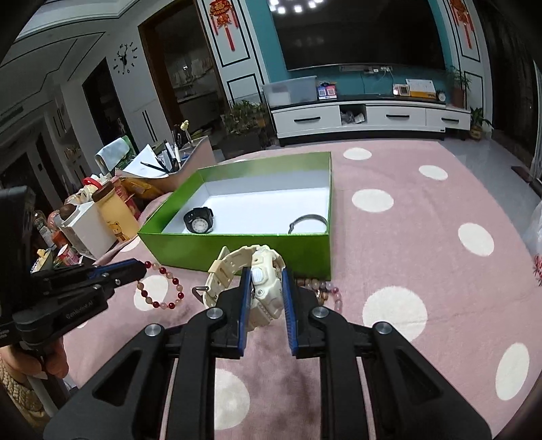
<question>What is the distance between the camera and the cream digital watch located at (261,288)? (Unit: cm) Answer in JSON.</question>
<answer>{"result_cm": 11.0}</answer>
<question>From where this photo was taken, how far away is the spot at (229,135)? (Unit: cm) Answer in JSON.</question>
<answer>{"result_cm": 189.9}</answer>
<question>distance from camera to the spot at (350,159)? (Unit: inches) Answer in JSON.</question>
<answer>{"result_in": 17.6}</answer>
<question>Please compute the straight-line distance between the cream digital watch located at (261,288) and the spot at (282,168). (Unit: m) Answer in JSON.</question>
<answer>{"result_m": 0.292}</answer>
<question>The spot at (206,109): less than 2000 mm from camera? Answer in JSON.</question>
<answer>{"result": false}</answer>
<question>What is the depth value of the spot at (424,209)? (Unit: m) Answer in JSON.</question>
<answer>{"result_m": 0.264}</answer>
